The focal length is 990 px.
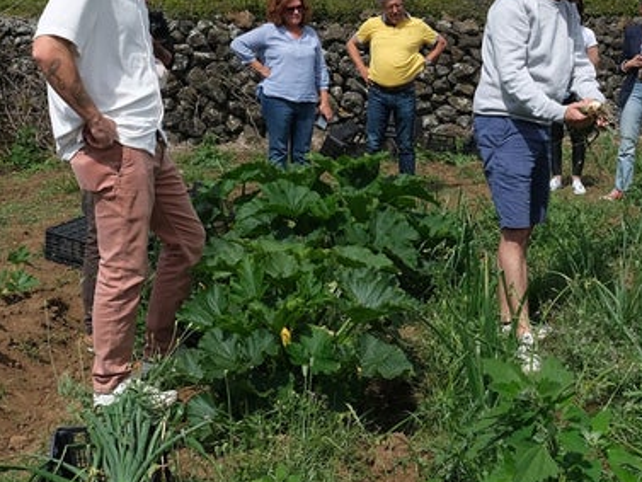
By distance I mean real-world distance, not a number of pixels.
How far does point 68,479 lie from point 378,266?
57.8 inches

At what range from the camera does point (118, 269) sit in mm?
3526

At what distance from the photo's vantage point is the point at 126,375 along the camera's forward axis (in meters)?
3.62

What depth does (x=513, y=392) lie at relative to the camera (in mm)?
2300

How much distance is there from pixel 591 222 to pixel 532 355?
2.66 m

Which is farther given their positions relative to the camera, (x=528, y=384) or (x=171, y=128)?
(x=171, y=128)

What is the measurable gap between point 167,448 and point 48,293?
2582mm

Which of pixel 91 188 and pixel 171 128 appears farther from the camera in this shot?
pixel 171 128

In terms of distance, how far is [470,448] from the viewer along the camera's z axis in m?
2.74

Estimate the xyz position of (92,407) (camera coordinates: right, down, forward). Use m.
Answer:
(-0.68, 0.50, 3.12)

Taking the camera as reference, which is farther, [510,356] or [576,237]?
[576,237]

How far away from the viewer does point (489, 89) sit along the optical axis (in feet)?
13.1

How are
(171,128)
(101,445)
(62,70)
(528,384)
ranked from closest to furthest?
(528,384), (101,445), (62,70), (171,128)

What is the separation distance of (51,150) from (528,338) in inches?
328

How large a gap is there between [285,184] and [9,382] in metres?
1.44

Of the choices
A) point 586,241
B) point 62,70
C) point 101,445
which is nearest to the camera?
point 101,445

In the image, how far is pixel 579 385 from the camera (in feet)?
11.5

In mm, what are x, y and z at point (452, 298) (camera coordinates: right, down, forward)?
(554, 245, 4166)

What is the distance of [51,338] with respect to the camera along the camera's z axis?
15.4ft

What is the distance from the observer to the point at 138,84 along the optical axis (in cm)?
349

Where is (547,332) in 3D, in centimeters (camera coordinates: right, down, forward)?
(93, 38, 401)

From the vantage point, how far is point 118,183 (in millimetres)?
3485

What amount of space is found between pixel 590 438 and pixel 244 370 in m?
1.41
